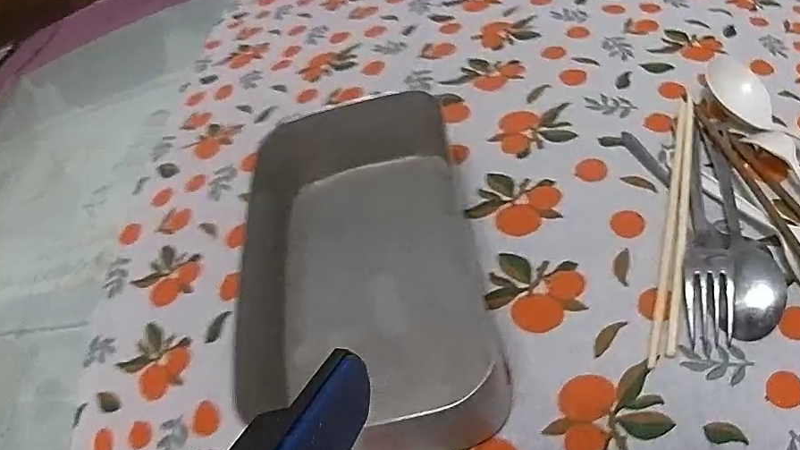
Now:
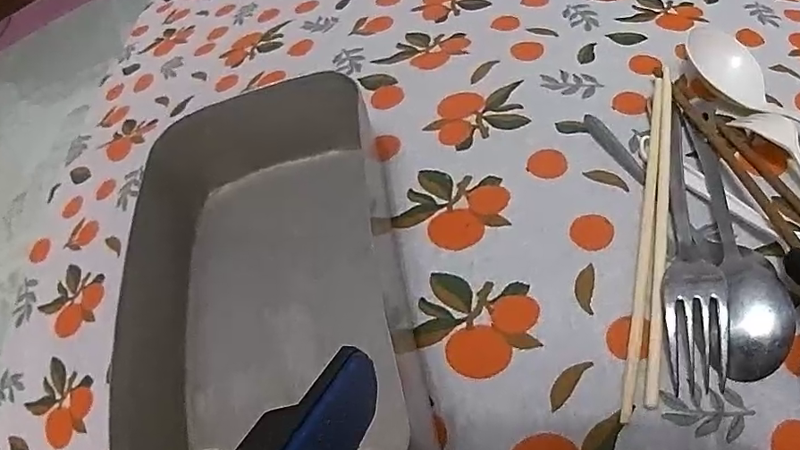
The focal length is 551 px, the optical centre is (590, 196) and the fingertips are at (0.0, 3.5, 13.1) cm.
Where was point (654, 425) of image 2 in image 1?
[674, 370]
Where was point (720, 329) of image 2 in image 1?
[727, 300]
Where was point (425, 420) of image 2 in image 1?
[496, 363]
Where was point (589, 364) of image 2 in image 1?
[624, 323]
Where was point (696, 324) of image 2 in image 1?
[709, 295]
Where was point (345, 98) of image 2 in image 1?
[431, 114]
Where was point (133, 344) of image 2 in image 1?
[249, 305]
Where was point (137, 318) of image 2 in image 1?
[251, 286]
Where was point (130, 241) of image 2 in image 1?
[246, 227]
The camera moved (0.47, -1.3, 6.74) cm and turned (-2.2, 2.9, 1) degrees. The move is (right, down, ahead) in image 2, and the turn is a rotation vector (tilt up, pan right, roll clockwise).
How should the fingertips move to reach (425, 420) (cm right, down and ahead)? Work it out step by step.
In image 1: (496, 363)
Lens distortion: too large to triangulate
Depth by eye ≈ 17.5 cm
Right of the camera ≈ -5.8 cm
Down from the camera ≈ 7.8 cm
Offset = (right, down, depth) - fingertips = (-5.8, 7.8, 17.5) - (0.0, 3.5, 13.1) = (-5.8, 4.3, 4.4) cm
Would closing now pinch that exact spot? no
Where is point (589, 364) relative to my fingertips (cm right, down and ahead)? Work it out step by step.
In image 1: (624, 323)
Lens distortion: small
Without the rotation = (624, 323) rotated by (2.2, -2.9, -1) degrees = (598, 300)
Disparity in y = 300 - 364 = -64 px
Pixels from centre = 300 - 196 = 104 px
Depth = (focal length * move down - pixels from centre * move ahead) / disparity = (551 * (-1.3) - 104 * 6.74) / (-64) = (-716.3 - 700.96) / (-64) = -1417.26 / (-64) = 22.1 cm
Right of the camera ≈ -0.1 cm
Down from the camera ≈ 7.0 cm
Offset = (right, down, depth) - fingertips = (-0.1, 7.0, 22.1) - (0.0, 3.5, 13.1) = (-0.1, 3.5, 9.0) cm
Would closing now pinch that exact spot? no
